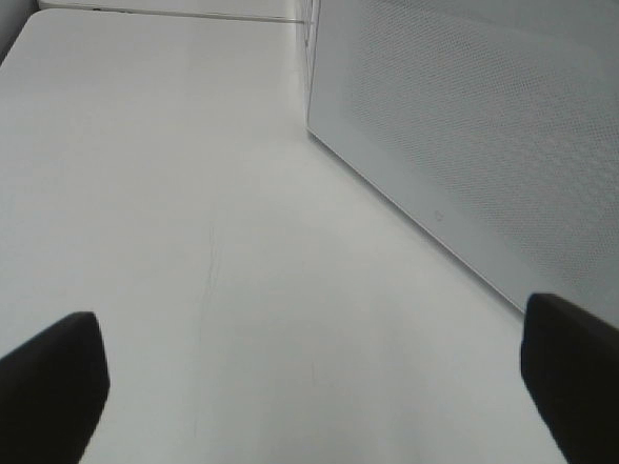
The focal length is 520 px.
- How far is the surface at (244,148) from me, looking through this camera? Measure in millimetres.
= 515
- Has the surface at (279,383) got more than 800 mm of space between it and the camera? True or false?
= false
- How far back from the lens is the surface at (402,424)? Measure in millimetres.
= 353
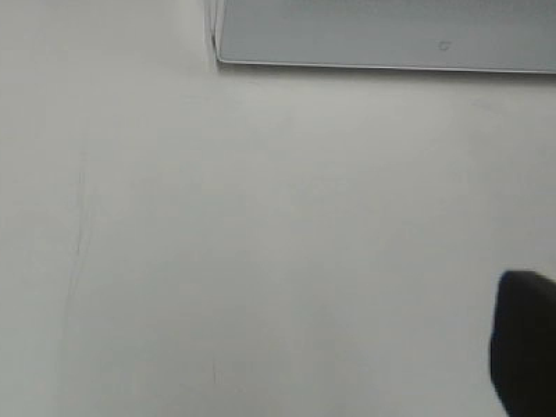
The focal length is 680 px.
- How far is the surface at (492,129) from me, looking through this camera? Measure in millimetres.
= 518
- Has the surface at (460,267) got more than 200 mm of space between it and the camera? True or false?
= true
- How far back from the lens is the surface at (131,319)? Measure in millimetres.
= 386
